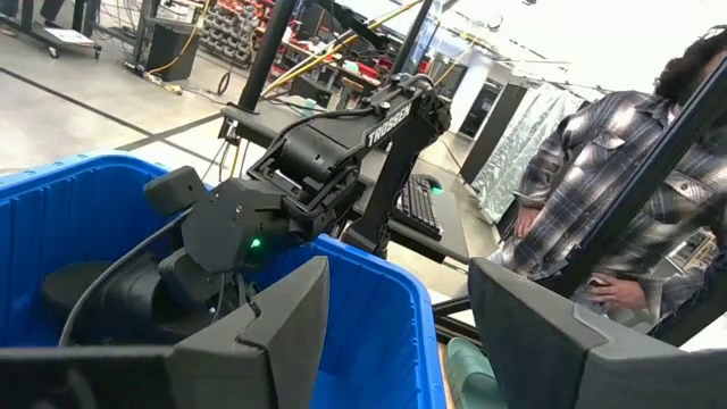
Moving straight along its axis, the tool tip reaches the level of the bin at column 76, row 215 after 27.3 centimeters.
The lateral offset of the bin from the gripper fingertips is 32.8 centimeters to the left.
